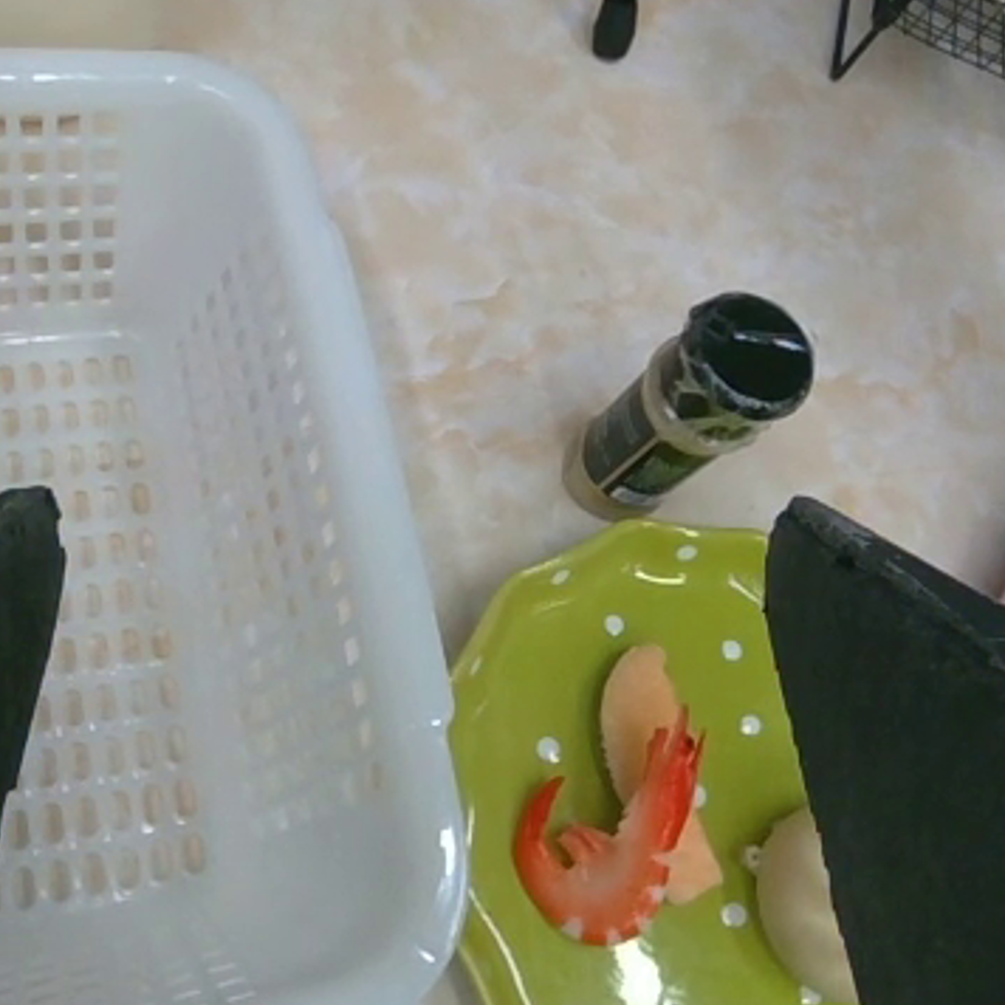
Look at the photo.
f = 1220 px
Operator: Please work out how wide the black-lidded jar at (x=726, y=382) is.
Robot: 3.7 centimeters
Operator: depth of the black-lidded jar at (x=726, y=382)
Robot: 35.0 centimeters
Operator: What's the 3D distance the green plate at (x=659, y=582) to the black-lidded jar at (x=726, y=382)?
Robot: 10.2 centimeters
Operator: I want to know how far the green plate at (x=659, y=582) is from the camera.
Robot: 42.4 centimeters
